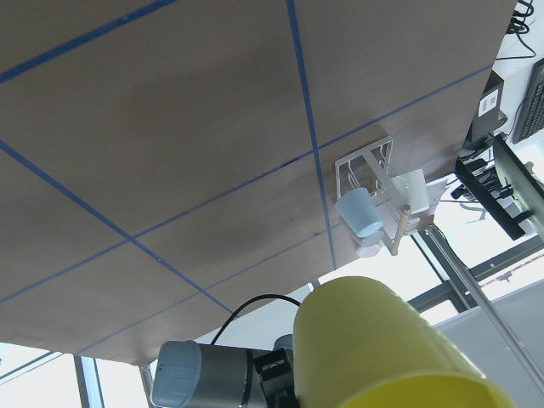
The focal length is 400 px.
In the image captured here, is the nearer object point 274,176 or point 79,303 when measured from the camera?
point 274,176

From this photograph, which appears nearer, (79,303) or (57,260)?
(57,260)

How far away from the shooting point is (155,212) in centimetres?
72.0

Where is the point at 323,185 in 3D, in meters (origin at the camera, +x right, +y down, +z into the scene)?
(0.116, -0.047, 0.903)

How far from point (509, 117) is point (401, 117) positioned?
0.68m

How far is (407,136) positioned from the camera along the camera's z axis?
883 millimetres

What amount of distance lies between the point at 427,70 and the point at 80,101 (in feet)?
1.90

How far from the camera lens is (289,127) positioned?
0.68m

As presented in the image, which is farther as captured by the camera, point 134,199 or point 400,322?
point 134,199

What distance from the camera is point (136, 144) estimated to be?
571 mm

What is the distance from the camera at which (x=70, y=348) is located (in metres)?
1.05

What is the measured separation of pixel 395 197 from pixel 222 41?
456 mm

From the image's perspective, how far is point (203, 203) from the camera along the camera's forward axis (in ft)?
2.50

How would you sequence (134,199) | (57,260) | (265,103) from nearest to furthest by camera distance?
(265,103)
(134,199)
(57,260)

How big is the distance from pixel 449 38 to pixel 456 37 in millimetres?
18

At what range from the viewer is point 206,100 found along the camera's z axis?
0.56 metres

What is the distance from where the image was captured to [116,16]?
41.6cm

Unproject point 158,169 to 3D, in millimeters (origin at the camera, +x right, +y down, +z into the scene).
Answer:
(-182, -59, 633)

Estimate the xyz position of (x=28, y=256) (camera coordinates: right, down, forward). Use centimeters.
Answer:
(-41.7, 8.5, 67.3)

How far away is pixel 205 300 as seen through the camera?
3.848ft

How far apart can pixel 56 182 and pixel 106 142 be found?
0.325ft

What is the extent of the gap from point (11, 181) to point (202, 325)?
94.1 centimetres

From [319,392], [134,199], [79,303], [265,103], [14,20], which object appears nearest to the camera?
[319,392]
